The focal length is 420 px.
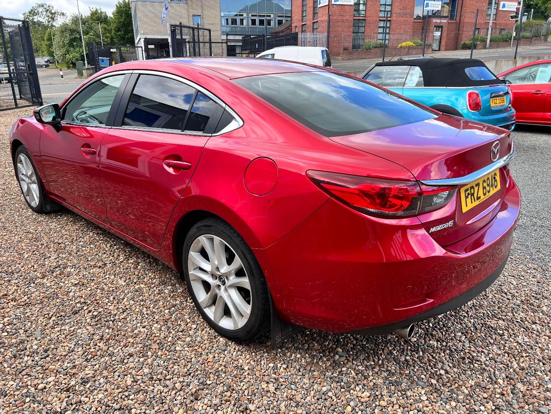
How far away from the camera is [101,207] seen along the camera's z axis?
3248mm

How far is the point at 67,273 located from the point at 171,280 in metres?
0.83

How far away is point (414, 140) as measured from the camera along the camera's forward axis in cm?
201

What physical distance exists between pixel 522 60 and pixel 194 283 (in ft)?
83.5

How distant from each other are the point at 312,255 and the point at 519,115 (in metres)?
8.88

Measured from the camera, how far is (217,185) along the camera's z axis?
6.99 ft

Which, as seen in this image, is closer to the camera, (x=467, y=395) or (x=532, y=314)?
(x=467, y=395)

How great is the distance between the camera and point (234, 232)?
7.00ft

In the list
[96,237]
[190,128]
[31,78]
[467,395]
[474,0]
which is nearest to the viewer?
[467,395]

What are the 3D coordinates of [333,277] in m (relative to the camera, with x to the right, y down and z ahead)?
(0.25, 0.31, 1.84)

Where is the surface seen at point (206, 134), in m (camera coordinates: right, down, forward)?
(-0.38, -0.40, 2.31)

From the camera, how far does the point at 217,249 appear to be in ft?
7.45

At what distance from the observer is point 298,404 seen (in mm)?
2012

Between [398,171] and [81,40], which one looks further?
[81,40]

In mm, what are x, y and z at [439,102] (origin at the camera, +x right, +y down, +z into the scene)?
(2694, -1703, 6891)

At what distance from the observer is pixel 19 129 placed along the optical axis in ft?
14.0

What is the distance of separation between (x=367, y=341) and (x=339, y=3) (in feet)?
127

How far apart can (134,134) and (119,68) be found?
0.73 m

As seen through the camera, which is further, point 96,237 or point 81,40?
point 81,40

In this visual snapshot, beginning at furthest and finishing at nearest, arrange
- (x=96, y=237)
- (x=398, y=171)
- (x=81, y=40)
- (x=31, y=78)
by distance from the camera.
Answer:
(x=81, y=40), (x=31, y=78), (x=96, y=237), (x=398, y=171)

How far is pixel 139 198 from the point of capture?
275 cm

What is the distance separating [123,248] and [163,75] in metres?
1.65

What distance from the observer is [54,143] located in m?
3.62
